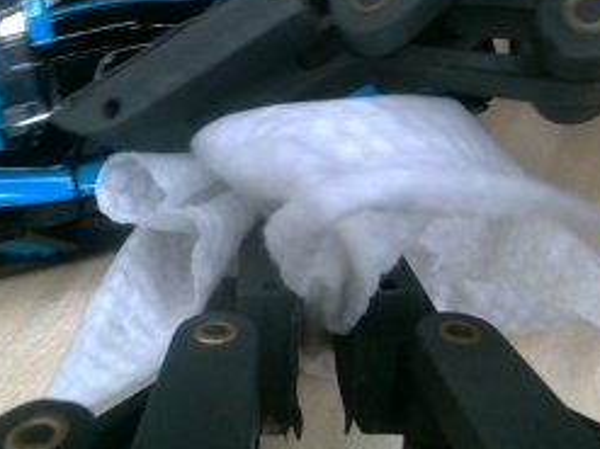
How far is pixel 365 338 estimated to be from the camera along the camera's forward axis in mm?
70

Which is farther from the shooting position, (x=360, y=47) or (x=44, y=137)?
(x=44, y=137)

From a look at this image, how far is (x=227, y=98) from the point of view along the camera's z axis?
2.50 inches

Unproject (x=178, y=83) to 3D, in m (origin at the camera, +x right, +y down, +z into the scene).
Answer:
(-0.015, -0.018, 0.066)

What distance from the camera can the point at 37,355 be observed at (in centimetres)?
9.8

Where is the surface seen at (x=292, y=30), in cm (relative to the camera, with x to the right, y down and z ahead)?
(-0.1, -2.3, 6.3)

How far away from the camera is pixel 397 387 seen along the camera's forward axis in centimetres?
7.2

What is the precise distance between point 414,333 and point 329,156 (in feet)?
0.08

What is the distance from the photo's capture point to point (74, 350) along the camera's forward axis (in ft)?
0.28

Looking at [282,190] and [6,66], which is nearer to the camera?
[282,190]

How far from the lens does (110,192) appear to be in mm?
79

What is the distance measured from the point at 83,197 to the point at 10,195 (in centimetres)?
1.2

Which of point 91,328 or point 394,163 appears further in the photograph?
point 91,328

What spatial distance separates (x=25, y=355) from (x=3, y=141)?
41 mm

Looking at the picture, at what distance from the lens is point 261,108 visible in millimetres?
65

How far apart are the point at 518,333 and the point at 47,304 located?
96 millimetres

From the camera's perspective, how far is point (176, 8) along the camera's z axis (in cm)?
9.3
